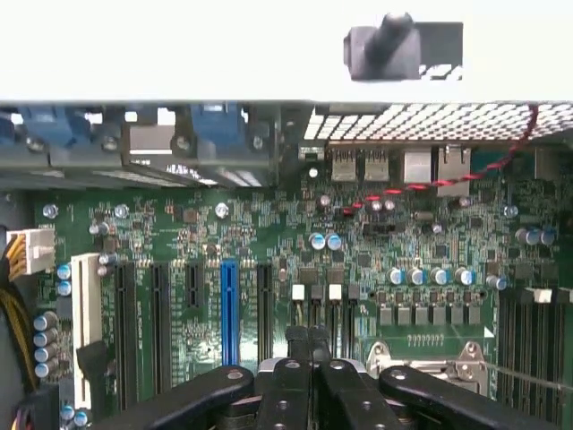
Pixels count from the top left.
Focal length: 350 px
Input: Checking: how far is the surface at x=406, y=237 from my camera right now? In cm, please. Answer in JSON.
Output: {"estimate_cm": 20.7}
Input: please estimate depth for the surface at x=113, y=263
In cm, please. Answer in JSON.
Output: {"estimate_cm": 19.9}
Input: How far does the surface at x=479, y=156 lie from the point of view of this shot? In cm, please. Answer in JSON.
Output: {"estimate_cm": 19.2}
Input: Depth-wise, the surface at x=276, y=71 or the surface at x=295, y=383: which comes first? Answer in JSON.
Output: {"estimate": "surface at x=276, y=71"}
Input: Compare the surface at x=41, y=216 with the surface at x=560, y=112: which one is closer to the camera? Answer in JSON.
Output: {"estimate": "surface at x=560, y=112"}
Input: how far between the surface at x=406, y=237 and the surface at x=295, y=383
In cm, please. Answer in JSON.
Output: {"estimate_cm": 13.9}
